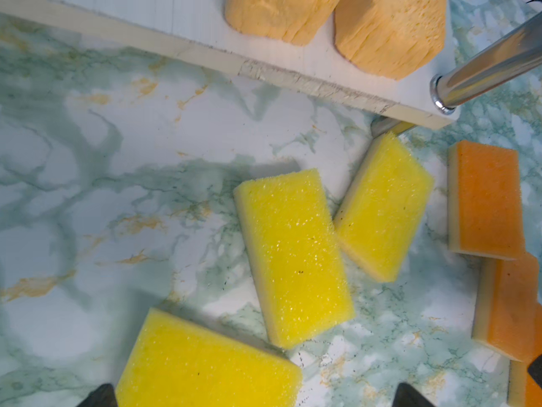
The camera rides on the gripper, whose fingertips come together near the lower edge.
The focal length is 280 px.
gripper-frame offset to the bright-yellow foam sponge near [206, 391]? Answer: 1in left, then 3in down, then 2in forward.
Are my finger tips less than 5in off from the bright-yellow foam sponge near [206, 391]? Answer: Yes.
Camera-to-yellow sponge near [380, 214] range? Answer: 10in.
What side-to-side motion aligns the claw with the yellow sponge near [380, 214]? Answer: 4in right.
